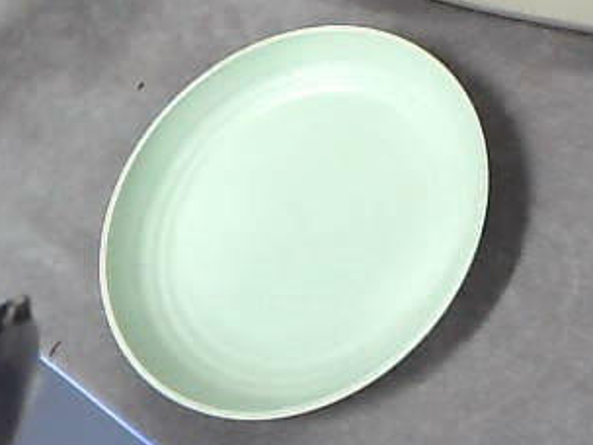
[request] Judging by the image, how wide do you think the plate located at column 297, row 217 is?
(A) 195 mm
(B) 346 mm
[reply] (A)
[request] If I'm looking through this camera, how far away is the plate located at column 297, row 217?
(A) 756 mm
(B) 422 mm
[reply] (B)
